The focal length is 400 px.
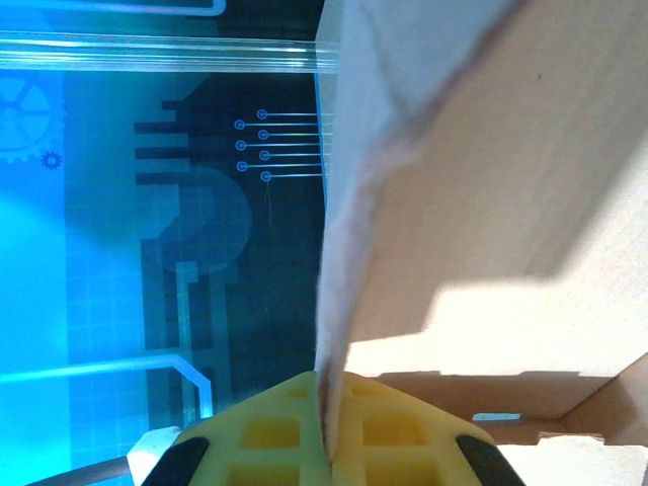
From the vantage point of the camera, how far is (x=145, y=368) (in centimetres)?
61.2

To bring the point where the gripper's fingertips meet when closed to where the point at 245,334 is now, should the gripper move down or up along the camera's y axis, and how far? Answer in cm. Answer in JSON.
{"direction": "down", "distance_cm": 10.8}

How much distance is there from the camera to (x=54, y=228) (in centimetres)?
60.9

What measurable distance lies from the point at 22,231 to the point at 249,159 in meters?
0.365

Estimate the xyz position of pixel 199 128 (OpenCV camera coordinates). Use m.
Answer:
(-0.211, -0.200, 0.663)

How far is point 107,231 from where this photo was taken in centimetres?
62.2

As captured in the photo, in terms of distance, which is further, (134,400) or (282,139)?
(282,139)

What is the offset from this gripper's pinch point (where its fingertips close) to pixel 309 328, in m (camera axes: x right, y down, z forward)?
(-0.028, 0.102, 0.571)

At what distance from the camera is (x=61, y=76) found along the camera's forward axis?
24.87 inches

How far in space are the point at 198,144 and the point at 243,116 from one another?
89 millimetres

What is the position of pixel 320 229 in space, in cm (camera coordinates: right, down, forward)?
(-0.9, -3.1, 68.5)

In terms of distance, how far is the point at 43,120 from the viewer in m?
0.621

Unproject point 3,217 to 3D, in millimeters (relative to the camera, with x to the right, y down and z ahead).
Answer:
(-491, -46, 597)

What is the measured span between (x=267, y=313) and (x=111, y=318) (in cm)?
24.0

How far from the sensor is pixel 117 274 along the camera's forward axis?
0.619 m

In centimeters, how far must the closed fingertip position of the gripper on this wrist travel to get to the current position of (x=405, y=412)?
2.6

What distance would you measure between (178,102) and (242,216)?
0.219m

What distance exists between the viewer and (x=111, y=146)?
63.5 cm

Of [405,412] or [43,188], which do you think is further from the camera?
[43,188]

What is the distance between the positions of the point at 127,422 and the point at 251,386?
0.631ft

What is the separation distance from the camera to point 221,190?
0.660 meters

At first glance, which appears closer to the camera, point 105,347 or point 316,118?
point 105,347

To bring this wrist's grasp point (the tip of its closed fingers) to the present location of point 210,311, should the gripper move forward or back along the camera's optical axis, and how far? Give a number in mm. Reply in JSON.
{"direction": "forward", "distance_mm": 545}

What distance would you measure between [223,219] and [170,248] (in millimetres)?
96

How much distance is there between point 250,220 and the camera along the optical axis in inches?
26.15
